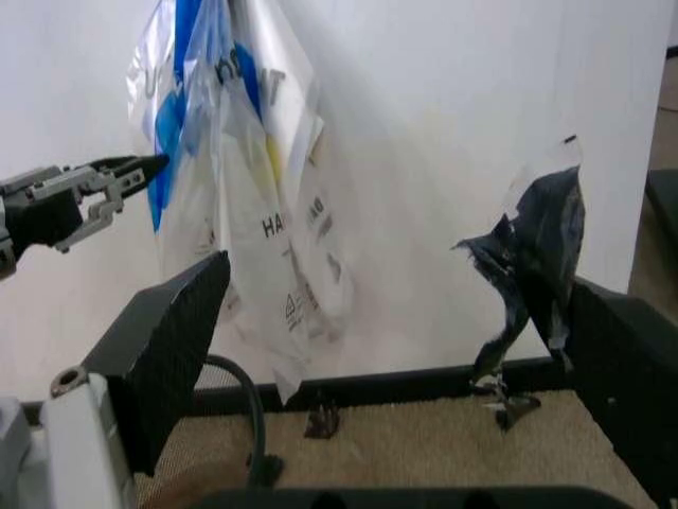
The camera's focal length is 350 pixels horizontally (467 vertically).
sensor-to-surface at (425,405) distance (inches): 24.0
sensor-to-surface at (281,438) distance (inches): 24.7
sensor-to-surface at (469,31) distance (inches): 16.7
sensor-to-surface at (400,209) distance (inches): 20.1
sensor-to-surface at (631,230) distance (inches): 18.9
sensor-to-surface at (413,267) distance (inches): 21.2
